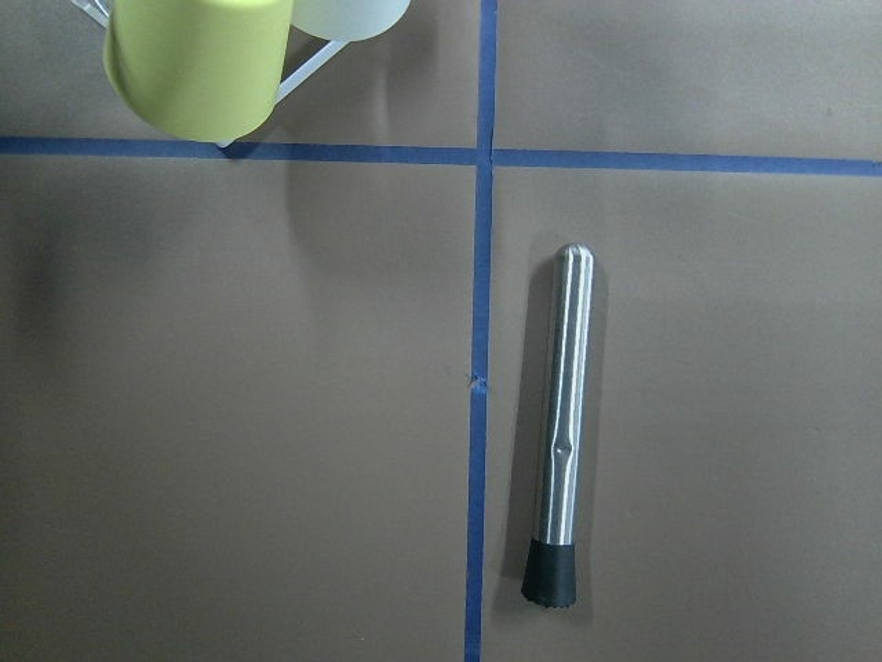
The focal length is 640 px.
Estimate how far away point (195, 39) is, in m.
0.236
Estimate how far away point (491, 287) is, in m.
0.382
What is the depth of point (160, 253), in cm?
37.6
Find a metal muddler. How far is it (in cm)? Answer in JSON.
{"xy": [549, 578], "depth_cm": 36.7}
